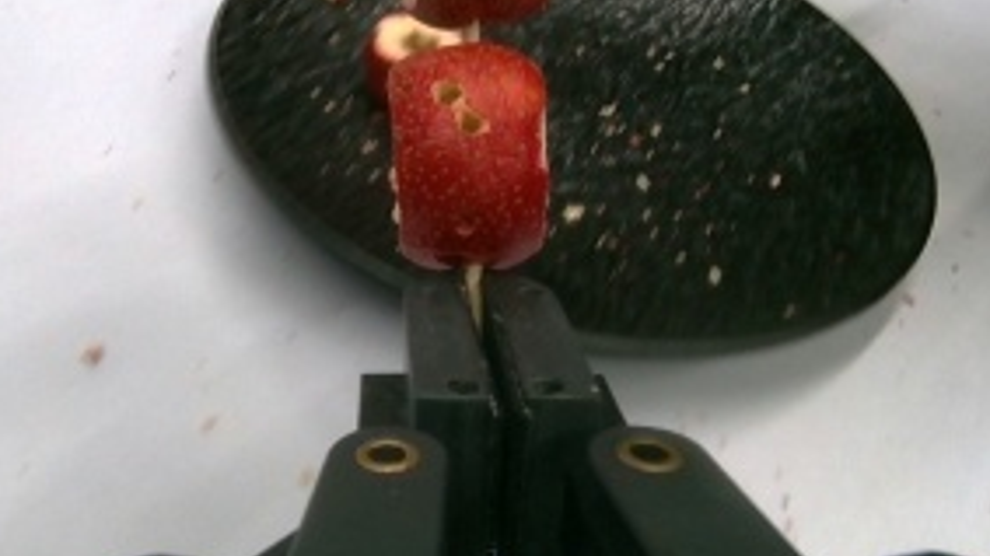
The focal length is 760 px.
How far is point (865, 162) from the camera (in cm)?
21.6
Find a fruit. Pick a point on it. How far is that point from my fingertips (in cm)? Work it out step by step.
Where the fingertips would meet: pixel (460, 341), depth: about 11.4 cm
Fruit: pixel (470, 176), depth: about 8.1 cm
Ahead = object depth - fingertip depth = 8.1 - 11.4 = -3.3 cm
Right of the fingertips: about -0.2 cm
Down from the fingertips: about -2.0 cm
Straight-line distance = sqrt(ahead^2 + right^2 + down^2) = sqrt((-3.3)^2 + (-0.2)^2 + (-2.0)^2) = 3.9 cm
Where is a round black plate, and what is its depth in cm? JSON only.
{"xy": [743, 176], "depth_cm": 21.7}
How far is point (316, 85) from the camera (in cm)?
21.8
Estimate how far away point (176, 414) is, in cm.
16.3
